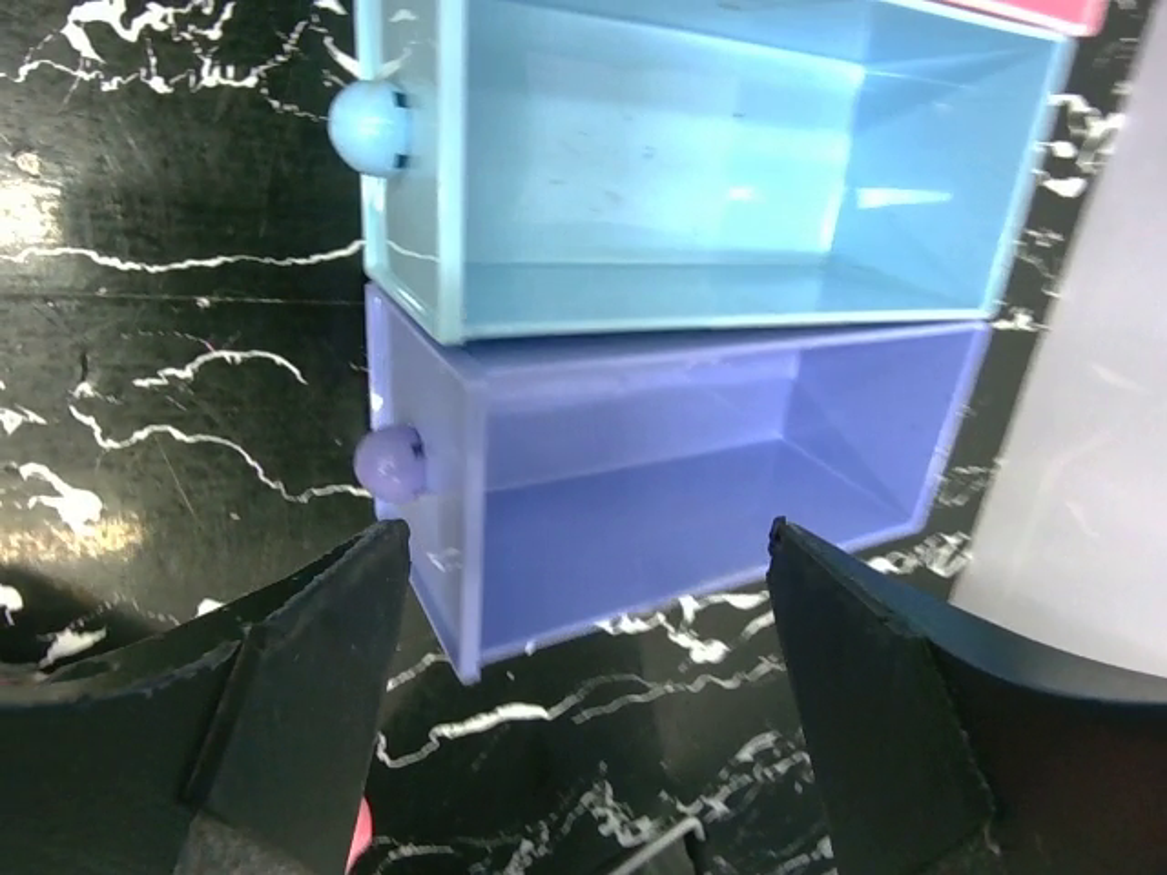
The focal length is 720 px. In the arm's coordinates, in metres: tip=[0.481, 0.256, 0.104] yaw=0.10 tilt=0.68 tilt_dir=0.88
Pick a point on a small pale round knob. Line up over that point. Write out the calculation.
Small pale round knob: pixel (367, 113)
Where the gripper would land: (439, 410)
Gap right in the image ≈ -0.023 m
Gap up in the image ≈ 0.082 m
Image right, in the arm's axes = (cos(yaw), sin(yaw)) = (cos(0.10), sin(0.10)) = (0.995, 0.100)
Image up, in the arm's axes = (-sin(yaw), cos(yaw)) = (-0.100, 0.995)
Move = gap right · image right + gap up · image up = -0.023 · (0.995, 0.100) + 0.082 · (-0.100, 0.995) = (-0.031, 0.079) m
Target = tip + move = (0.481, 0.256) + (-0.031, 0.079) = (0.450, 0.335) m
Length of the move = √((-0.031)² + 0.079²) = 0.085 m
Lined up already (within 0.02 m)? 0.085 ≥ 0.02, so no
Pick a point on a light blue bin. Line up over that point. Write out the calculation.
Light blue bin: pixel (580, 164)
Where the gripper would land: (439, 410)
Gap right in the image ≈ 0.047 m
Gap up in the image ≈ 0.070 m
Image right, in the arm's axes = (cos(yaw), sin(yaw)) = (cos(0.10), sin(0.10)) = (0.995, 0.100)
Image up, in the arm's axes = (-sin(yaw), cos(yaw)) = (-0.100, 0.995)
Move = gap right · image right + gap up · image up = 0.047 · (0.995, 0.100) + 0.070 · (-0.100, 0.995) = (0.040, 0.074) m
Target = tip + move = (0.481, 0.256) + (0.040, 0.074) = (0.521, 0.330) m
Length of the move = √(0.040² + 0.074²) = 0.084 m
Lined up already (within 0.02 m)? 0.084 ≥ 0.02, so no
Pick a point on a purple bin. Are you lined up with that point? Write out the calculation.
Purple bin: pixel (580, 482)
Where the gripper would land: (439, 410)
Gap right in the image ≈ 0.045 m
Gap up in the image ≈ -0.033 m
Image right, in the arm's axes = (cos(yaw), sin(yaw)) = (cos(0.10), sin(0.10)) = (0.995, 0.100)
Image up, in the arm's axes = (-sin(yaw), cos(yaw)) = (-0.100, 0.995)
Move = gap right · image right + gap up · image up = 0.045 · (0.995, 0.100) + (-0.033) · (-0.100, 0.995) = (0.048, -0.028) m
Target = tip + move = (0.481, 0.256) + (0.048, -0.028) = (0.529, 0.228) m
Length of the move = √(0.048² + (-0.028)²) = 0.056 m
Lined up (within 0.02 m)? 0.056 ≥ 0.02, so no
